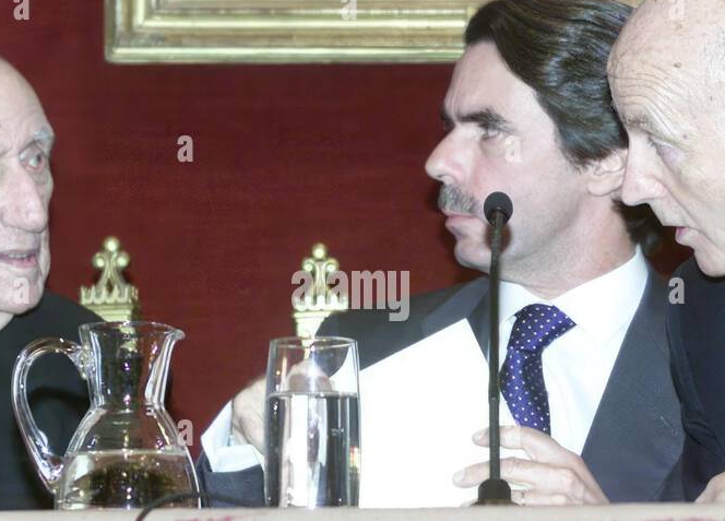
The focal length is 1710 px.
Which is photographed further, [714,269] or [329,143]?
[329,143]

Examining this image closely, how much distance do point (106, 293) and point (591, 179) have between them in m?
0.86

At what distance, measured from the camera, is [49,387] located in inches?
102

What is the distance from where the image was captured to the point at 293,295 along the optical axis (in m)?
3.04

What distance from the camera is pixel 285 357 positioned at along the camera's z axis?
168 centimetres

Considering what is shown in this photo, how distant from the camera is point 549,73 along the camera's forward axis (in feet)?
9.15

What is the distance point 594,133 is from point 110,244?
0.87 m

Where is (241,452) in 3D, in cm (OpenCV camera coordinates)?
(-16, 25, 221)

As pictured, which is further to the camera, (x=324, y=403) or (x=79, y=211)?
(x=79, y=211)

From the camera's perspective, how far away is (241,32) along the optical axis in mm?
3051

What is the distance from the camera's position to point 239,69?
3.10 meters

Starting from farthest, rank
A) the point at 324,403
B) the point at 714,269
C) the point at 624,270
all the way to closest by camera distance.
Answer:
the point at 624,270
the point at 714,269
the point at 324,403

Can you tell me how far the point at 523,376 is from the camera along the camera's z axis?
246 centimetres

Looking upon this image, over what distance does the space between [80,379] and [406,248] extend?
2.31ft

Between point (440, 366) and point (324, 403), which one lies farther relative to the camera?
point (440, 366)

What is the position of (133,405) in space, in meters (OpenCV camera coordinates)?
(-0.22, 0.14, 1.63)

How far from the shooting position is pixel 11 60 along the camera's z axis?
310cm

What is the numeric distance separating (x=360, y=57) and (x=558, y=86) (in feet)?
1.36

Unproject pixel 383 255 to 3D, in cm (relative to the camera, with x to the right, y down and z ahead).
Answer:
(4, -1, 306)

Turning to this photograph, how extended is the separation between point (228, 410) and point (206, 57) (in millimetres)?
969

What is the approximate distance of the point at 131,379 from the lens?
164cm

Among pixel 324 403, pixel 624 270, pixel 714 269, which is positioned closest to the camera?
pixel 324 403

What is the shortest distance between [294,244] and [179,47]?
0.40 meters
